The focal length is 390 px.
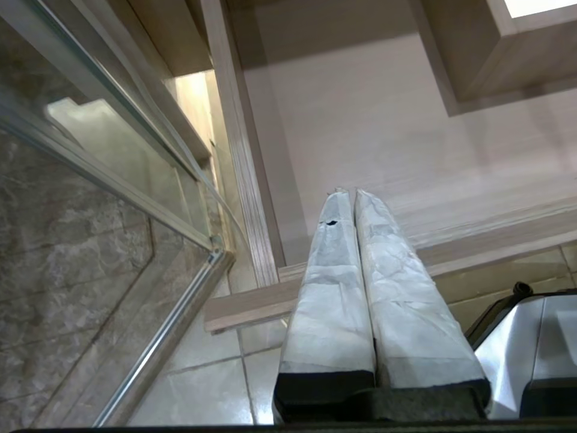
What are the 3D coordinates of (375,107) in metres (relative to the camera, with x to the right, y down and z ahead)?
(0.103, -0.127, 0.454)

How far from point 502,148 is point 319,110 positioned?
0.22m

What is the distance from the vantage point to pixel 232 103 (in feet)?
1.08

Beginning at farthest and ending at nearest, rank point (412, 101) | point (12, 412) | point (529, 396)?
point (12, 412) > point (412, 101) > point (529, 396)

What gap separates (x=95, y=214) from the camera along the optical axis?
69.7 centimetres

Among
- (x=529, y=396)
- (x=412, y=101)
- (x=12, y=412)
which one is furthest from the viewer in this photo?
(x=12, y=412)

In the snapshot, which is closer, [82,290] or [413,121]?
[413,121]

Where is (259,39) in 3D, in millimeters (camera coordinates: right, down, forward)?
(-34, -220, 492)

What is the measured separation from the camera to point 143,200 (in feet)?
1.33

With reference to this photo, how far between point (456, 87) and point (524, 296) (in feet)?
0.82

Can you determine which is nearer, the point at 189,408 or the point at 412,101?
the point at 412,101

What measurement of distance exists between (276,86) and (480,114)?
244 millimetres

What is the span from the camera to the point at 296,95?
466mm

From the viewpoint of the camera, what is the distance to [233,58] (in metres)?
0.36

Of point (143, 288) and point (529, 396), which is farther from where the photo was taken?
point (143, 288)

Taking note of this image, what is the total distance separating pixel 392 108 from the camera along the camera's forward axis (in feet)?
1.48

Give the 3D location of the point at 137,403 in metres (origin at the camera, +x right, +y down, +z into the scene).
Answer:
(-0.234, 0.293, 0.618)

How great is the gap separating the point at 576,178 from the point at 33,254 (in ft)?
2.63

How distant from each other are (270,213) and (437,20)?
1.014 ft

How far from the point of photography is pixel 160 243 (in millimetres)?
674

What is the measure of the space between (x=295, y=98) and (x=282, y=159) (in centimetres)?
8.0

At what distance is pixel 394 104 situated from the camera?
0.45 metres

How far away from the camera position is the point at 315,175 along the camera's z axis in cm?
43.5
